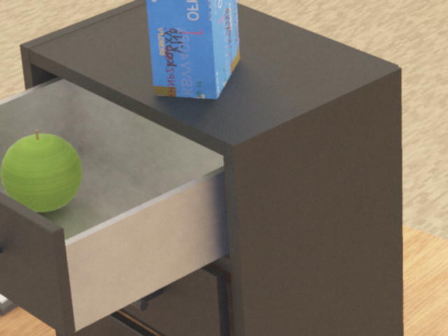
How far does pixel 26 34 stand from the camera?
5.128 m

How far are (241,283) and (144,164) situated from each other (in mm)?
192

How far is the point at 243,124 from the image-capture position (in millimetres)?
1586

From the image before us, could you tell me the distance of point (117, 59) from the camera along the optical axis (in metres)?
1.730

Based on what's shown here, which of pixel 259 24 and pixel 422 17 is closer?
pixel 259 24

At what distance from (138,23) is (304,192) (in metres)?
0.297

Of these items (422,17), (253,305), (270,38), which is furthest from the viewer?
(422,17)

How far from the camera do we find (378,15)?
16.741 feet

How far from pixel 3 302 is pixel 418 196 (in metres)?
2.001

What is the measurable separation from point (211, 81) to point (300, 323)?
0.865 ft

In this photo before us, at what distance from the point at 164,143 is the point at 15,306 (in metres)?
0.674

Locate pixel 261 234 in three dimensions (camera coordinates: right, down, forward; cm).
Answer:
(3.5, 6.3, 161.5)

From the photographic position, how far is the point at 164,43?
1.620 m

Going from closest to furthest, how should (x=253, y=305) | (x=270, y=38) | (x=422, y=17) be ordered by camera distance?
(x=253, y=305)
(x=270, y=38)
(x=422, y=17)

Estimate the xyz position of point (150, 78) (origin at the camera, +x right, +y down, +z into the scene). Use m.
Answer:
(-0.072, -0.088, 1.685)

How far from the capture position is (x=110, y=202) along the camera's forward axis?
1725mm

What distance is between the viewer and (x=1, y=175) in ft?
5.577

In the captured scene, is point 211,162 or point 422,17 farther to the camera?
point 422,17

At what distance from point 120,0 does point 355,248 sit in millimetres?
3681

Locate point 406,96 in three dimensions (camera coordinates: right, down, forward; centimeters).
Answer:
(49.4, -19.4, 461.7)

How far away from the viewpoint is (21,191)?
1.678 m

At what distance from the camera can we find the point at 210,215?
159.6 cm

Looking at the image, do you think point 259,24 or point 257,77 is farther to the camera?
point 259,24
